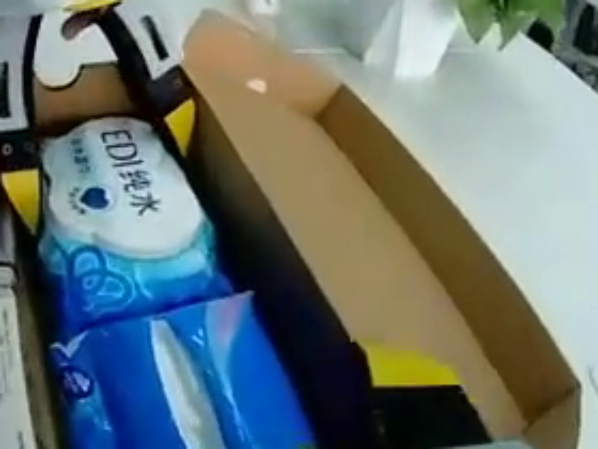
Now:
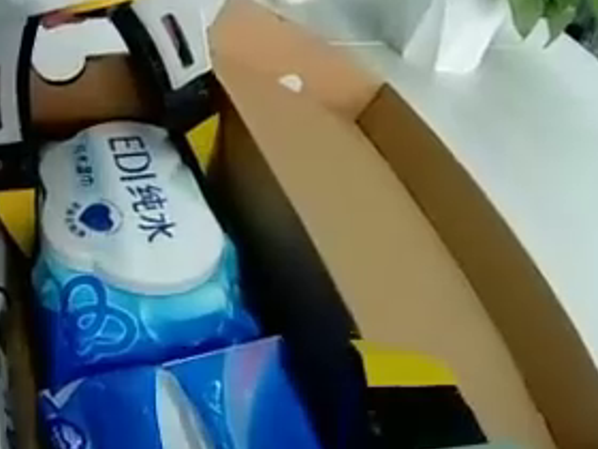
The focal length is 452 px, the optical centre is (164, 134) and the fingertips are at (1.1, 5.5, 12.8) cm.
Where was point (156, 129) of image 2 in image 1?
[142, 123]
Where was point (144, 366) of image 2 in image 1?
[140, 317]
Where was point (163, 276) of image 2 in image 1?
[153, 243]
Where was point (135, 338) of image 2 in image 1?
[132, 295]
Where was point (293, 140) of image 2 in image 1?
[261, 134]
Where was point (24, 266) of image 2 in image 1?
[30, 242]
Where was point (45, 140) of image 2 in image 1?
[45, 136]
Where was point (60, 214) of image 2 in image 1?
[63, 197]
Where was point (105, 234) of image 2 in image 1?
[102, 211]
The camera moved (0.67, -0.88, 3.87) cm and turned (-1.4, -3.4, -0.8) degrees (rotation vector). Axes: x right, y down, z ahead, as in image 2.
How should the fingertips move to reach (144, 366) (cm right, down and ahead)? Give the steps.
In image 1: (140, 317)
Lens distortion: too large to triangulate
Depth by eye: about 14.5 cm
Right of the camera: about -0.7 cm
Down from the camera: about 8.2 cm
From the fingertips = (right, down, depth) - fingertips = (-0.7, 8.2, 14.5) - (1.1, 5.5, 12.8) = (-1.8, 2.7, 1.7) cm
Between the fingers? no
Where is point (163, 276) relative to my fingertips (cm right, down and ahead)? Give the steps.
In image 1: (153, 243)
Lens distortion: small
Corrected for the turn = (153, 243) rotated by (1.4, 3.4, 0.8) degrees = (178, 231)
Parallax in y = 231 - 276 = -45 px
Pixels from centre = 231 - 134 = 97 px
Depth = (focal length * move down - pixels from centre * move ahead) / parallax = (452 * (-0.88) - 97 * 3.87) / (-45) = (-397.76 - 375.39) / (-45) = -773.15 / (-45) = 17.2 cm
Right of the camera: about 0.0 cm
Down from the camera: about 5.6 cm
From the fingertips = (right, down, depth) - fingertips = (0.0, 5.6, 17.2) - (1.1, 5.5, 12.8) = (-1.1, 0.1, 4.4) cm
Between the fingers? no
